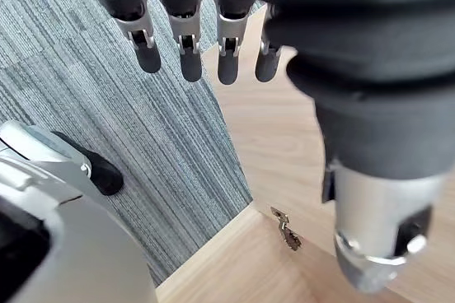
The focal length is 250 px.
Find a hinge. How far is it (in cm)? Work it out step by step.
Position in the image: (290, 236)
Edge pixels: (275, 208), (297, 250)
Apparent size = √((297 − 275)² + (250 − 208)²) = 47 px
Actual size ≈ 10.6 cm
Depth = focal length × actual size ÷ apparent size = 250 × 10.6 ÷ 47 = 56.4 cm
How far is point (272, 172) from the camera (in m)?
0.506
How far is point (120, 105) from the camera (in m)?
0.573
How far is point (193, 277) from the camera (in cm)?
58.9
